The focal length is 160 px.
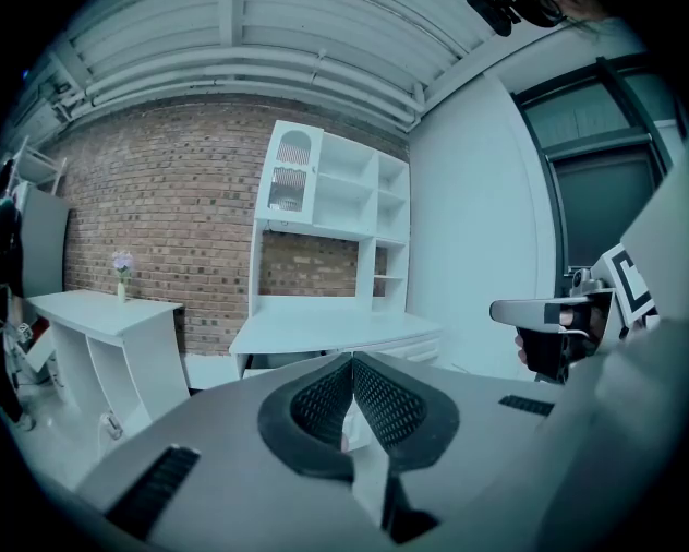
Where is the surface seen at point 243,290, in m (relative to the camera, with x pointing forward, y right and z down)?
(1.025, -0.687, 0.102)

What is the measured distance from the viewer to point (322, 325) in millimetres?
775

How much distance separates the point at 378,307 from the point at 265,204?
3.408 feet

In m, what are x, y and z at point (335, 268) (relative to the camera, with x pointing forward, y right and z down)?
(1.260, -0.071, -0.055)

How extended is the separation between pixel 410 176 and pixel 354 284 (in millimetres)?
1298

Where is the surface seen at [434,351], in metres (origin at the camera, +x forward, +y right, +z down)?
(0.794, 0.493, 0.421)

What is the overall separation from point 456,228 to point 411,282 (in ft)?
2.055

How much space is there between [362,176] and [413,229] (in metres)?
0.699

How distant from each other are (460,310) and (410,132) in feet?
6.480

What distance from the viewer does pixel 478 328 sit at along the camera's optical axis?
892 mm

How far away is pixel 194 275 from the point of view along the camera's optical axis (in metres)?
0.889

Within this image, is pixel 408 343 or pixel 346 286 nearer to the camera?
pixel 408 343

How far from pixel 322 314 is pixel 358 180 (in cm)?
106.2

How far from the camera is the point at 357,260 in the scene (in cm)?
132.6

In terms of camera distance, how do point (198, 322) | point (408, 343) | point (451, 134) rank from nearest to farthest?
point (408, 343)
point (198, 322)
point (451, 134)

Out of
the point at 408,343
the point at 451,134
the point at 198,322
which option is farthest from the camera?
the point at 451,134

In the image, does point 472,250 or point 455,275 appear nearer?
point 472,250

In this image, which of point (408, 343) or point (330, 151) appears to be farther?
point (330, 151)

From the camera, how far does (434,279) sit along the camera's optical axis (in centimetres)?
125.9

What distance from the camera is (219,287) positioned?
0.961 meters

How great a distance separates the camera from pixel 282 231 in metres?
1.059

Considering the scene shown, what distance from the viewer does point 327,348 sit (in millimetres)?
566

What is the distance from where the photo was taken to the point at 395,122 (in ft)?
4.017
